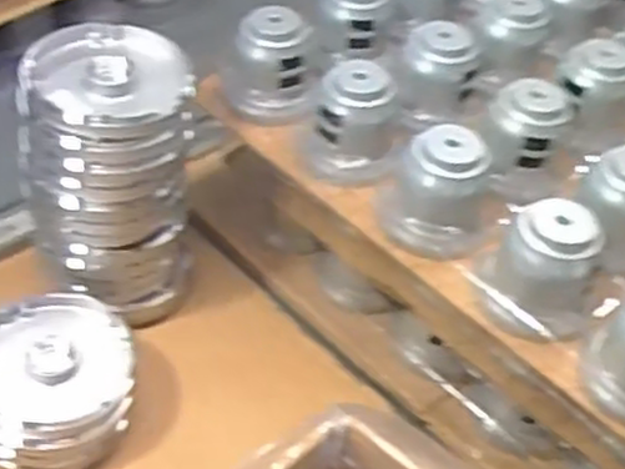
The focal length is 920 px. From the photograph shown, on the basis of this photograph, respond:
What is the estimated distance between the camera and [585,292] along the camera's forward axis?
700 mm

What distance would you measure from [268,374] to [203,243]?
0.500 feet

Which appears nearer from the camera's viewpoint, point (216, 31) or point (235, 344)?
point (235, 344)

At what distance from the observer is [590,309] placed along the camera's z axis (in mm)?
704

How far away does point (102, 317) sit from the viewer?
2.646 ft

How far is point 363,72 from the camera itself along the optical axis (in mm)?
779

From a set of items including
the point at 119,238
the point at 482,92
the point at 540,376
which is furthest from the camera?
the point at 482,92

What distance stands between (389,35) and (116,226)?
13.95 inches

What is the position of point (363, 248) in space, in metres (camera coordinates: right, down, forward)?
(0.047, 0.013, 0.850)

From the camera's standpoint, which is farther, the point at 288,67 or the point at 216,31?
the point at 216,31

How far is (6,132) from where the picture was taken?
40.67 inches

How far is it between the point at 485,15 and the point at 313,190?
0.810 ft

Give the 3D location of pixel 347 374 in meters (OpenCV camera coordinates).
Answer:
(0.034, 0.136, 0.889)

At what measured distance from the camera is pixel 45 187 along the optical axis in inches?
29.81

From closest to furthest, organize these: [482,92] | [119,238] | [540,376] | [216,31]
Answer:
[540,376]
[119,238]
[482,92]
[216,31]

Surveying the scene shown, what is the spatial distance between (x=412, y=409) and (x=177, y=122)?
1.138 feet

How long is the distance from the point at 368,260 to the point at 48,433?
321mm

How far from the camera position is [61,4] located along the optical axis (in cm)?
115.0

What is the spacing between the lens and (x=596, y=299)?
0.705 metres

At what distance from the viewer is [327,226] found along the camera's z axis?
864mm

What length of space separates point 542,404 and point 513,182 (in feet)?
0.618

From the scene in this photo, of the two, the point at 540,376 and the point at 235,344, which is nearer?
the point at 540,376

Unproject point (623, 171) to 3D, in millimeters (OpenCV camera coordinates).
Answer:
(246, -50, 738)
